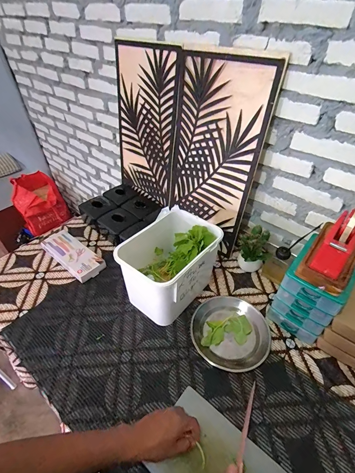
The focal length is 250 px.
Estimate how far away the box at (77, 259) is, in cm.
88.5
